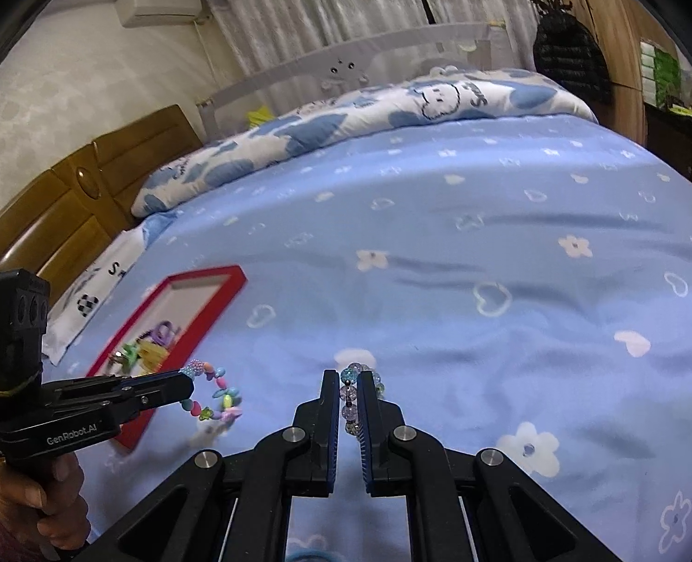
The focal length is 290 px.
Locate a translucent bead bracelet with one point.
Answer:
(351,395)

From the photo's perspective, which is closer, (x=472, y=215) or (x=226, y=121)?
(x=472, y=215)

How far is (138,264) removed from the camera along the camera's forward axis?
698 millimetres

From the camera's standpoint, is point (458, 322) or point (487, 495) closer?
point (487, 495)

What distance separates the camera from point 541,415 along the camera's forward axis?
0.446 feet

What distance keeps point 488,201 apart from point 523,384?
0.953 feet

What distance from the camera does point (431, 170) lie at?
507mm

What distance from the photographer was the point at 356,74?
1270mm

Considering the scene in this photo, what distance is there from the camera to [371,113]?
0.869 m

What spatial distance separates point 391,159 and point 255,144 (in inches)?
24.52

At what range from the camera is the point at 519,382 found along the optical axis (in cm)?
16.3

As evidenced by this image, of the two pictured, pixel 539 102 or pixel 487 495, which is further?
pixel 539 102

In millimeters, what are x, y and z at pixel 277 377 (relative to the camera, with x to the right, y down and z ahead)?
(-62, 86, 239)

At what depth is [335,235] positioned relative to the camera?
0.409m

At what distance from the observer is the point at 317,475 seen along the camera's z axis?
64 millimetres

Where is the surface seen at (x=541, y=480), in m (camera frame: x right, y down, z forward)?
(0.114, 0.111, 0.104)

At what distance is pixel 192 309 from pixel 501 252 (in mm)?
425

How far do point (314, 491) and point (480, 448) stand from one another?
0.415 feet
